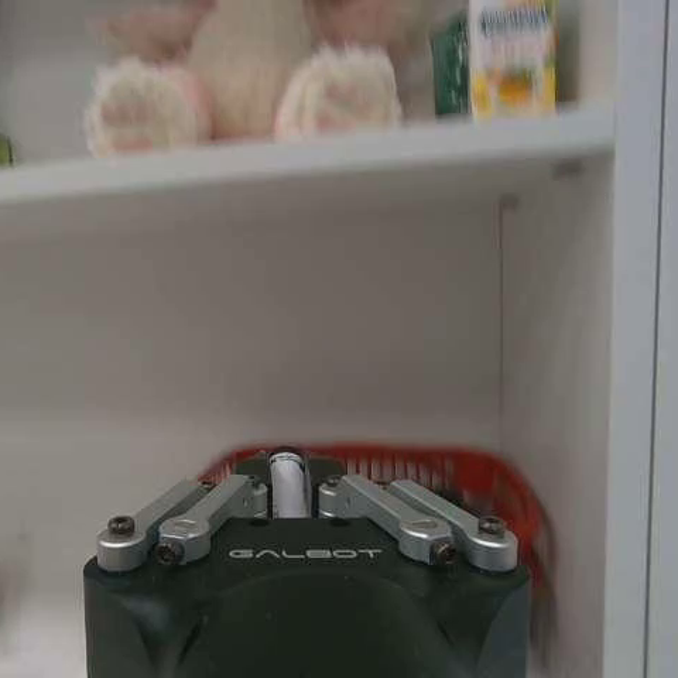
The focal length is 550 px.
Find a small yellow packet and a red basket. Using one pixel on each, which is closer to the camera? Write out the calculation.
Small yellow packet: at (512, 31), depth ≈ 27.6 cm
Red basket: at (489, 488), depth ≈ 45.2 cm
Compare the depths: 27.6 < 45.2
Answer: small yellow packet
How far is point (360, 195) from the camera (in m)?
0.344
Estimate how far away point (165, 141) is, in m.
0.312
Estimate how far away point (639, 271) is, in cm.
24.2
